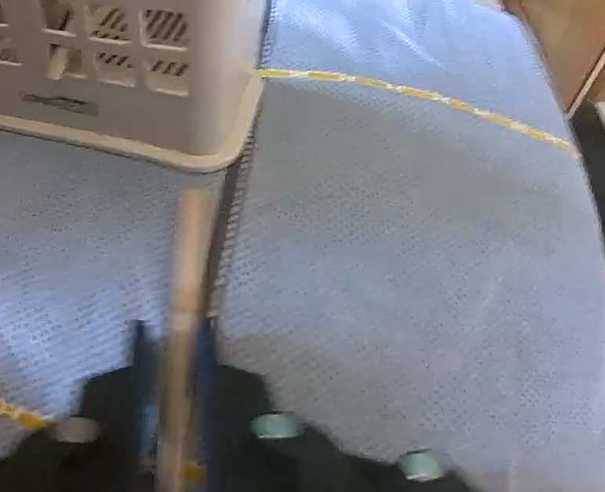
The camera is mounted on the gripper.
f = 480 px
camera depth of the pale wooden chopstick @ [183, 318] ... 132 millimetres
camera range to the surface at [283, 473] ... 75 millimetres
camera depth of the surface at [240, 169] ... 166 millimetres
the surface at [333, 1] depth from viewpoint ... 238 millimetres
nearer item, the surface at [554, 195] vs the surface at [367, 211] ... the surface at [367, 211]
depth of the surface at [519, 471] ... 126 millimetres
